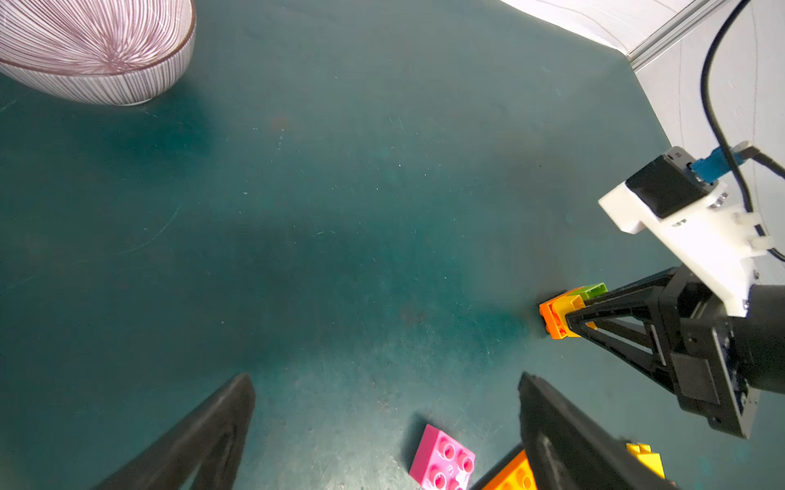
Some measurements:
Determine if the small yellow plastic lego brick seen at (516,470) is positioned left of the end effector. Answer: No
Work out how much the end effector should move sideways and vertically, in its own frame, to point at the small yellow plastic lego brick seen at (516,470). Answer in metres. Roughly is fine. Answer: In the end effector's frame, pointing the fingers straight at the small yellow plastic lego brick seen at (516,470) calls for a shift of 0.10 metres to the right and 0.15 metres down.
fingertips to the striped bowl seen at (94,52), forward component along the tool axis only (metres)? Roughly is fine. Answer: For the fingertips to be even with the striped bowl seen at (94,52), the arm must advance 0.16 metres.
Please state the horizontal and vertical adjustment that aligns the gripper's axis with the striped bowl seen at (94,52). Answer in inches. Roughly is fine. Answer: In gripper coordinates, pointing the fingers straight at the striped bowl seen at (94,52) calls for a shift of 8 inches to the left and 4 inches up.
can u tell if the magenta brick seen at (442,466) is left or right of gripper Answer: The magenta brick seen at (442,466) is positioned to the gripper's right.
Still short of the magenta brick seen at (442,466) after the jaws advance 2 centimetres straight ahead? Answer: Yes
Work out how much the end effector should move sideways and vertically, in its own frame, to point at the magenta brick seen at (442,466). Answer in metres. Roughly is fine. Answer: The sideways and vertical offset from the gripper's axis to the magenta brick seen at (442,466) is 0.04 metres to the right and 0.11 metres down.
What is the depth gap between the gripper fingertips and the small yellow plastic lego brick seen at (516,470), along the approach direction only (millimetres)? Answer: The along-axis distance from the fingertips to the small yellow plastic lego brick seen at (516,470) works out to 46 millimetres.
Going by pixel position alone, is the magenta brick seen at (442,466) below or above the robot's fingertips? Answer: The magenta brick seen at (442,466) appears below the robot's fingertips in the picture.
